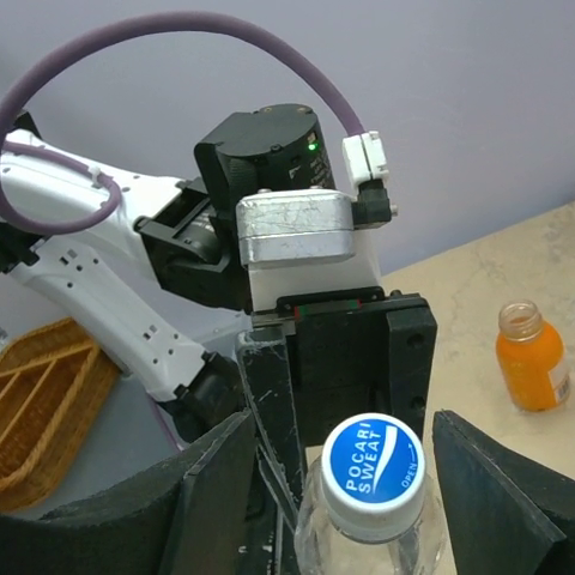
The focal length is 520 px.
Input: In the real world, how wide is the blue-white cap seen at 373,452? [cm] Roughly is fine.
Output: The blue-white cap seen at 373,452: about 3cm.
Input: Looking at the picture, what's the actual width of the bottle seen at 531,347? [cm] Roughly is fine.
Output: It's about 6cm across.
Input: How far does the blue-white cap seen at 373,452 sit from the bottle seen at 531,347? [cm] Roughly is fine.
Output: Looks like 38cm.
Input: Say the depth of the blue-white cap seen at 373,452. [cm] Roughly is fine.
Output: 14cm.
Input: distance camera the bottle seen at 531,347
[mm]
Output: The camera is 485mm from the bottle seen at 531,347.
